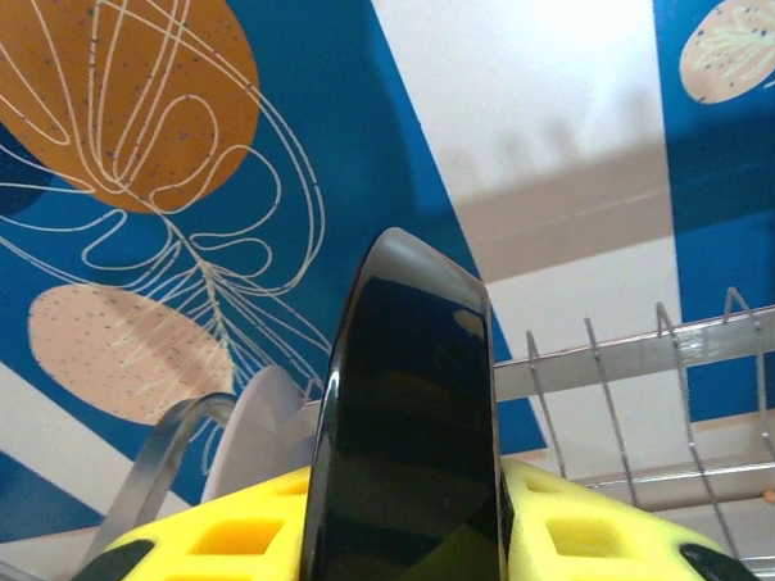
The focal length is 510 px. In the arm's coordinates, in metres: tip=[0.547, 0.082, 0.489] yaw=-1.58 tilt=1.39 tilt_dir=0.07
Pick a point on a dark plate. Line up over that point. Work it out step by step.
Dark plate: at (404, 425)
Going straight down, the gripper lands at: (415, 488)
Error right in the picture ~ 0.008 m (measured parallel to the ground, though from here the point appears left of the landing spot)
Error up in the picture ~ -0.005 m (measured parallel to the ground, though from here the point appears above the landing spot)
Picture right, in the arm's axes = (cos(yaw), sin(yaw)) = (cos(-1.58), sin(-1.58)) = (-0.009, -1.000)
Picture up, in the arm's axes = (-sin(yaw), cos(yaw)) = (1.000, -0.009)
Move = error right * picture right + error up * picture up = 0.008 * (-0.009, -1.000) + (-0.005) * (1.000, -0.009) = (-0.005, -0.008) m
Goal = tip + move = (0.547, 0.082) + (-0.005, -0.008) = (0.542, 0.074) m
Length of the move = sqrt((-0.005)**2 + (-0.008)**2) = 0.009 m
Lined up already (within 0.02 m)? 0.009 < 0.02, so yes
